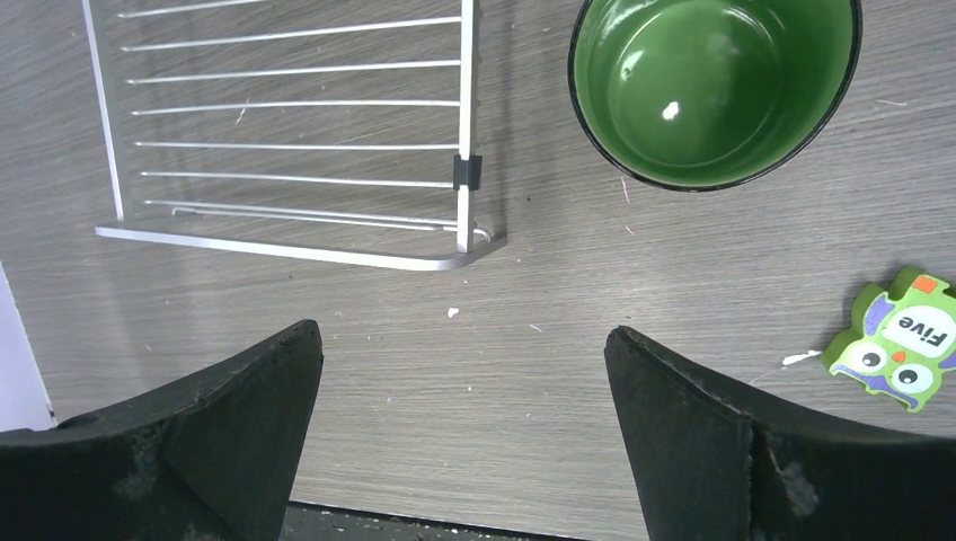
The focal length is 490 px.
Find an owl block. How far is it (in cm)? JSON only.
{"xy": [894, 349], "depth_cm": 26.1}
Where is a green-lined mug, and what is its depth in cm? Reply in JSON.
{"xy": [708, 79], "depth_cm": 27.3}
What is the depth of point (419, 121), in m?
0.35
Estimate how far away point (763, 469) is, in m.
0.07
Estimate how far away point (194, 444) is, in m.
0.08
